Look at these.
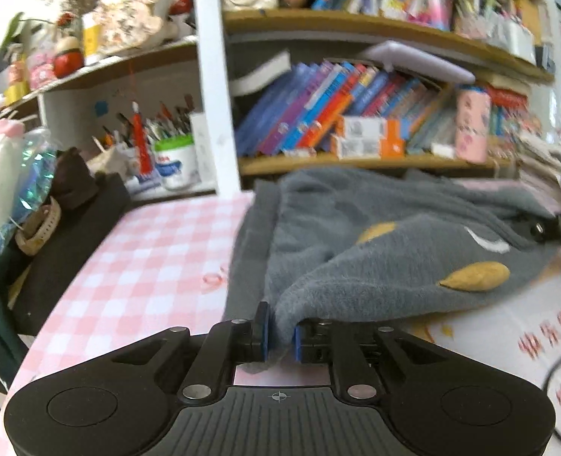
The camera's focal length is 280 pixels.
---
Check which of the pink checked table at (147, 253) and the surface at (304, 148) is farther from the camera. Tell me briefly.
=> the surface at (304, 148)
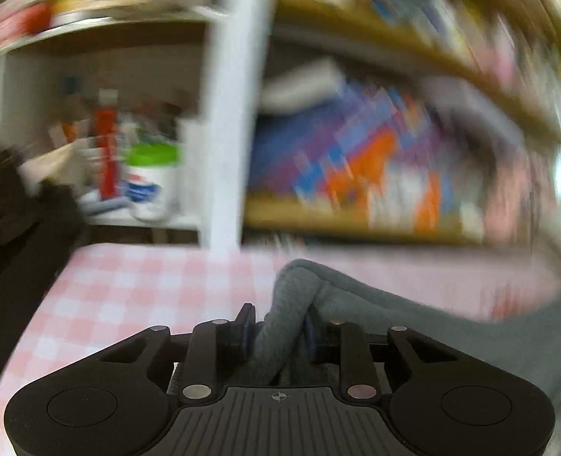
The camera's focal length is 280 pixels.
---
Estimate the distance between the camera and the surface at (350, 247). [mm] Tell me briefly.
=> 392 mm from the camera.
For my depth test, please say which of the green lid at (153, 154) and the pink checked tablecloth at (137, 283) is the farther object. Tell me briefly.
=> It would be the green lid.
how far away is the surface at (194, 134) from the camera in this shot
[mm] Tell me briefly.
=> Somewhere near 365 mm.
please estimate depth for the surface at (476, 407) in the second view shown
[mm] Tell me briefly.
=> Approximately 43 mm.
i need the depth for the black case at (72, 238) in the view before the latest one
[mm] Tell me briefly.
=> Close to 322 mm.
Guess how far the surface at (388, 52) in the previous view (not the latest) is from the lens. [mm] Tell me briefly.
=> 423 mm from the camera.
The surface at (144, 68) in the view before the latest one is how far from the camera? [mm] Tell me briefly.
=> 593 mm, roughly.
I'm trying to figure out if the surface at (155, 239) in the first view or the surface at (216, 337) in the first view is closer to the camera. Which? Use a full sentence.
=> The surface at (216, 337) in the first view is in front.
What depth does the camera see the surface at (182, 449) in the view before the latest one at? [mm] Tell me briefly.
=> Around 39 mm.
